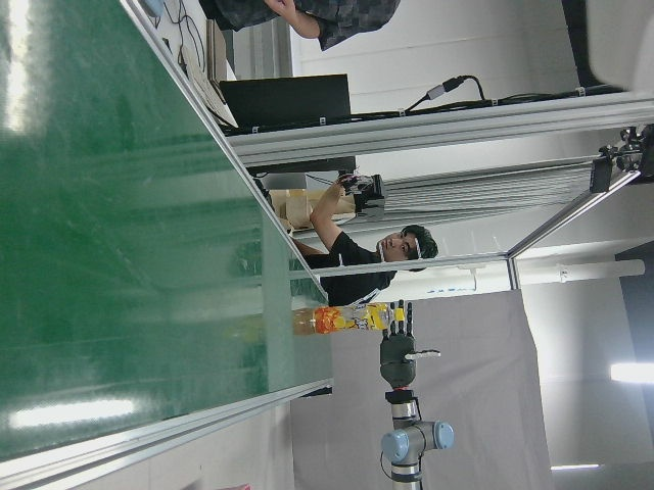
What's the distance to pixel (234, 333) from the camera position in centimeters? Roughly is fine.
46

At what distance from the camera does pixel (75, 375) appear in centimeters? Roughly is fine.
21

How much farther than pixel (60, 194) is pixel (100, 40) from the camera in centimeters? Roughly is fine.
5

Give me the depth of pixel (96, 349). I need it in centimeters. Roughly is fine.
23

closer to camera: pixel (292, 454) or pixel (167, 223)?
pixel (167, 223)

